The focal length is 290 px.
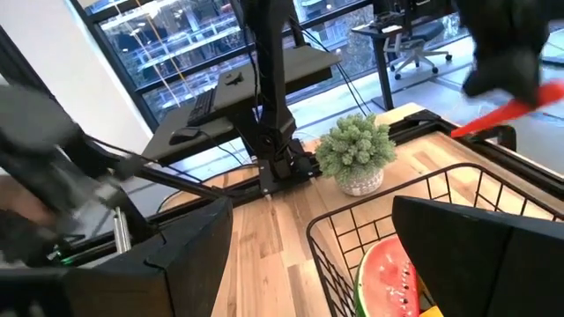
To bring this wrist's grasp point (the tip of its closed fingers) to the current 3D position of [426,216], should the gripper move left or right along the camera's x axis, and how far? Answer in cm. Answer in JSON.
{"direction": "right", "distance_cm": 3.0}

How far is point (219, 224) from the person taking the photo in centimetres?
8.9

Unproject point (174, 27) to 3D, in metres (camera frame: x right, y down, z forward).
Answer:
(-1.266, -1.471, 3.162)

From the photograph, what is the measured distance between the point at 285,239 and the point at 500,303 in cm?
47.0

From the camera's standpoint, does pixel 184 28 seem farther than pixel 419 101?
Yes

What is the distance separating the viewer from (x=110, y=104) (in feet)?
10.262

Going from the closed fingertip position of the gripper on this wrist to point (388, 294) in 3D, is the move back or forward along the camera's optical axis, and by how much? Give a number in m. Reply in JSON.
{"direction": "forward", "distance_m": 0.184}

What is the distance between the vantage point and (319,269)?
0.278 m

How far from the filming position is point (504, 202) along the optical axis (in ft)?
1.384

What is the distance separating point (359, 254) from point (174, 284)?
15.99 inches

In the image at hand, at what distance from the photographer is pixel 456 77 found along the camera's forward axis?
2.950 meters

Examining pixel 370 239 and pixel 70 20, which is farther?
pixel 70 20

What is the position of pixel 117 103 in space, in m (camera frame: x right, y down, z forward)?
(-1.905, -0.624, 3.173)

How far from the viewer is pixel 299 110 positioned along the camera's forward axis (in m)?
3.535

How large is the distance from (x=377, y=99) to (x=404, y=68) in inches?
32.86

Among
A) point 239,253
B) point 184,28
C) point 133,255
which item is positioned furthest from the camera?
point 184,28

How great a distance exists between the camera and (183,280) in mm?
66

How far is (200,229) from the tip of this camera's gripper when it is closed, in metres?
0.047

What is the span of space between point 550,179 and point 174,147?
0.948 metres

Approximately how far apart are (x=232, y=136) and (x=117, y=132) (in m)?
2.816

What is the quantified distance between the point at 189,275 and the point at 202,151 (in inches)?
37.41

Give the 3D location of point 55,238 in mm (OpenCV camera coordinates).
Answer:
(-212, 73, 257)

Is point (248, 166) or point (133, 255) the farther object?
point (248, 166)

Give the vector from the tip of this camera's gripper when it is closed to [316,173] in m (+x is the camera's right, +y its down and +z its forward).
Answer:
(0.057, 0.015, 0.535)

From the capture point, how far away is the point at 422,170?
0.544 metres

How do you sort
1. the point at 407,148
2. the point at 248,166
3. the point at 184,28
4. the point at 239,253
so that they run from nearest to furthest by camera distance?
1. the point at 239,253
2. the point at 407,148
3. the point at 248,166
4. the point at 184,28

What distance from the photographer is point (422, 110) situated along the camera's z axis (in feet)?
2.309
